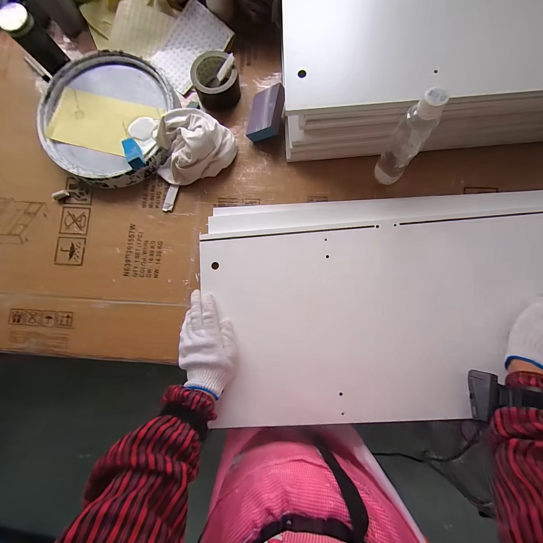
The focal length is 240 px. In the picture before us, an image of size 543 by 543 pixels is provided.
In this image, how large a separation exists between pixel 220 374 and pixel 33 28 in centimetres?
72.7

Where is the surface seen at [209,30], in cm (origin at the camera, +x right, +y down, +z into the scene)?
(-13.5, -52.3, 51.8)

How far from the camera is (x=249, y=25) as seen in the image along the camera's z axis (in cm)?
52.2

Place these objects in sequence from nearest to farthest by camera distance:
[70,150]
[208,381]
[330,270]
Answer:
[208,381]
[330,270]
[70,150]

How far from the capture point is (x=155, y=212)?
51.1 cm

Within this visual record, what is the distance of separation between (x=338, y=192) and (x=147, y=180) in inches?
16.05

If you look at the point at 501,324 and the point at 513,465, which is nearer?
the point at 513,465

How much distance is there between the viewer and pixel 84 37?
53.9cm

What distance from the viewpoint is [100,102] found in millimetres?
504

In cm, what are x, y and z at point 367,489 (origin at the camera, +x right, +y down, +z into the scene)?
(14.5, 33.0, 36.0)

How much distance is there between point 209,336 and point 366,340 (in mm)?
278

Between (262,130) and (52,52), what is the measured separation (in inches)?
18.01

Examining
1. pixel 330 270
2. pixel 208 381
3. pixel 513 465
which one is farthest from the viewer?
pixel 330 270

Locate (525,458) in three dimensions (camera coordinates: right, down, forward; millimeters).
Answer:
(289, 213, 272)

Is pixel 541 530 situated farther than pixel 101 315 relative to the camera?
No

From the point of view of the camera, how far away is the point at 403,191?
0.494 meters

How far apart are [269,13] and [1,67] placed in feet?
2.021

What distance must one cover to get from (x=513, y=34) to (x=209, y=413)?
35.03 inches

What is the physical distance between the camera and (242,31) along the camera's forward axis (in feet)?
1.773

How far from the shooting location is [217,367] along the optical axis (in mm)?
391

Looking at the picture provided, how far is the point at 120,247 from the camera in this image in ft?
1.654

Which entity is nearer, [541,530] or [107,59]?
[541,530]

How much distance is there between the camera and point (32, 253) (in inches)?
19.60
